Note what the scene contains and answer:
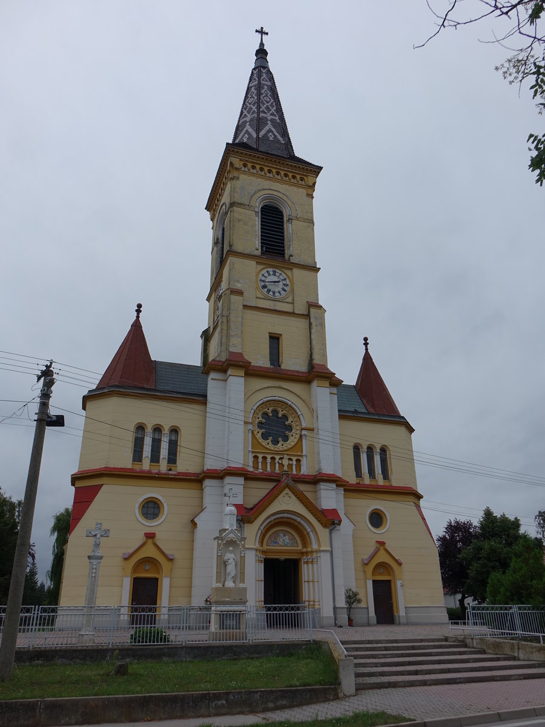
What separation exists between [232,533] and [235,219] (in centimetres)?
1970

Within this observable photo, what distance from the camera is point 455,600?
5428 cm

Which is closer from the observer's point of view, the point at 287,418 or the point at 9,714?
the point at 9,714

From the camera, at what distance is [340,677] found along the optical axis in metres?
11.7

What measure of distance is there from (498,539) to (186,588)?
78.0 feet

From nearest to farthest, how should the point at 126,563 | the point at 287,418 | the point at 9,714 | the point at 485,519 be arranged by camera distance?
the point at 9,714
the point at 126,563
the point at 287,418
the point at 485,519

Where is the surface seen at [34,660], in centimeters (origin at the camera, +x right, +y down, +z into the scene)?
(-592, 738, 1322)

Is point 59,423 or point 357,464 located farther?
point 357,464

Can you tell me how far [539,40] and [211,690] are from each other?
473 inches

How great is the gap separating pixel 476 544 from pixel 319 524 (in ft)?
59.6

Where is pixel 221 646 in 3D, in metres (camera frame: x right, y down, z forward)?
(-1.35, 7.49, 14.04)

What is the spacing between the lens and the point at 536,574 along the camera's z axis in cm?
1841

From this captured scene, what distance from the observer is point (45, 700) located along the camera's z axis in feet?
31.3

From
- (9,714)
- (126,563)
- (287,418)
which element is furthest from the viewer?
(287,418)

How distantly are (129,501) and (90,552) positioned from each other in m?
2.66

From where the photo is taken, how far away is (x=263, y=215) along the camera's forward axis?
33531 millimetres

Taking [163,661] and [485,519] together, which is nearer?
[163,661]

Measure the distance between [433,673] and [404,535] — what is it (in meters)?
14.5

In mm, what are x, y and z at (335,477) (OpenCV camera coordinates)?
(3093, 5634, 26203)

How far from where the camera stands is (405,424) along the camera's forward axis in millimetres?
31062

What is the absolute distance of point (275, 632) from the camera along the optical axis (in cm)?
1655

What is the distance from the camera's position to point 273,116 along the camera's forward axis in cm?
3988

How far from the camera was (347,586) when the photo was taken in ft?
83.3
